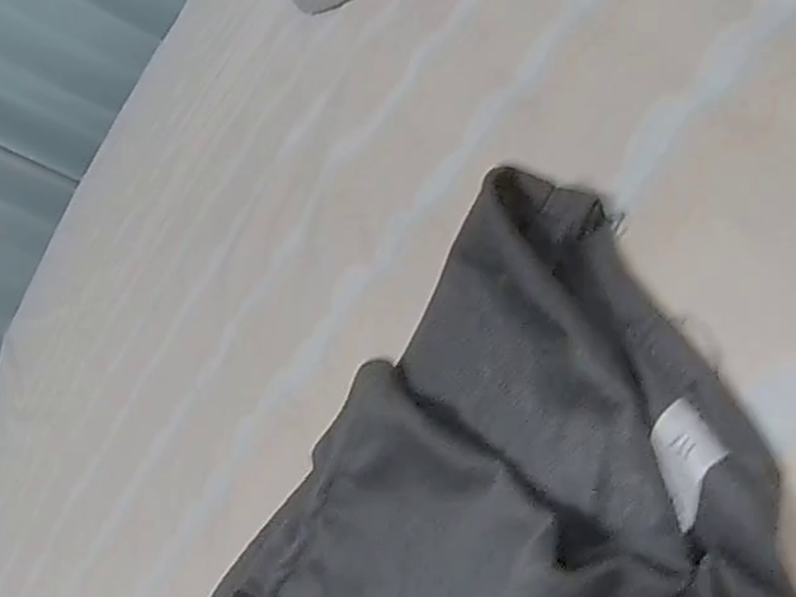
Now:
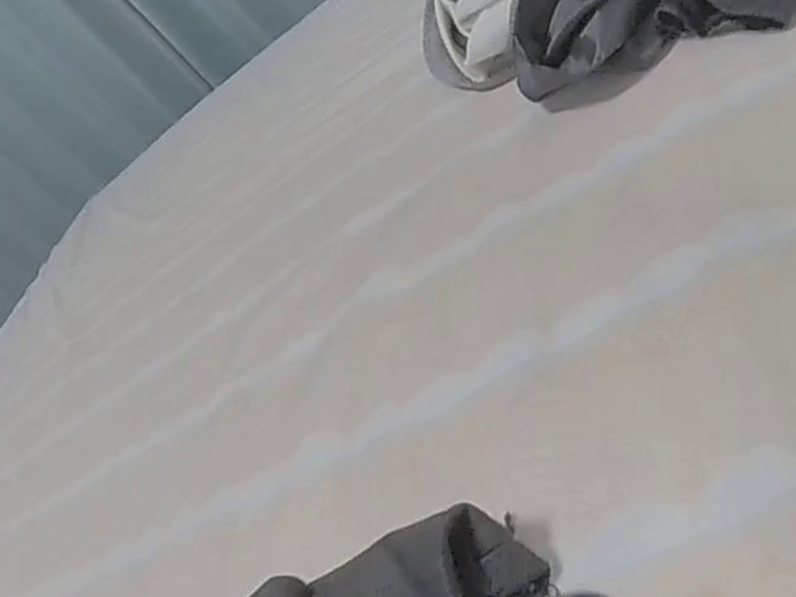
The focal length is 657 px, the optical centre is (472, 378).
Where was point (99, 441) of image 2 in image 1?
[124, 459]
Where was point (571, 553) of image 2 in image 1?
[616, 184]
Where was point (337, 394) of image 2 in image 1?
[343, 242]
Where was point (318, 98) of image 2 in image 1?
[197, 105]
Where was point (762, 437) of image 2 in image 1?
[718, 24]
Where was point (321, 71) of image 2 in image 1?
[188, 89]
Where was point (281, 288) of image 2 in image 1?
[245, 227]
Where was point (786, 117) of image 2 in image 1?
out of view
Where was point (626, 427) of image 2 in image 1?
[610, 85]
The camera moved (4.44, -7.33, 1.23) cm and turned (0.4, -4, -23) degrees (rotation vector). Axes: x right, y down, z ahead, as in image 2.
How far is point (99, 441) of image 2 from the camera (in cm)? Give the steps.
Same point in image 1: (124, 459)
Lens distortion: too large to triangulate
Depth by eye ≈ 39.6 cm
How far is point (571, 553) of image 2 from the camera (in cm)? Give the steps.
Same point in image 1: (616, 184)
Lens distortion: small
Without the rotation = (616, 184) rotated by (-0.4, 4, 23) degrees = (729, 267)
Parallax in y = 267 - 553 = -286 px
Pixels from centre = 267 - 378 = -111 px
Depth = (focal length * move down - pixels from centre * move ahead) / parallax = (657 * (-7.33) - (-111) * 1.23) / (-286) = (-4815.81 - (-136.53)) / (-286) = -4679.28 / (-286) = 16.4 cm
